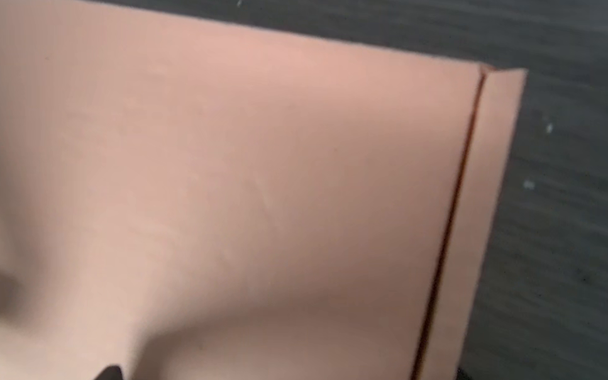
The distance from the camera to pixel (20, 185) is 110 mm.
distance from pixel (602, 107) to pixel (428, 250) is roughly 65 mm
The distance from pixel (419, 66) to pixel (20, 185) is 105 mm.
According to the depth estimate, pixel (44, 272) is 107 mm from the camera.
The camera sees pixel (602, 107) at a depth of 106 mm.
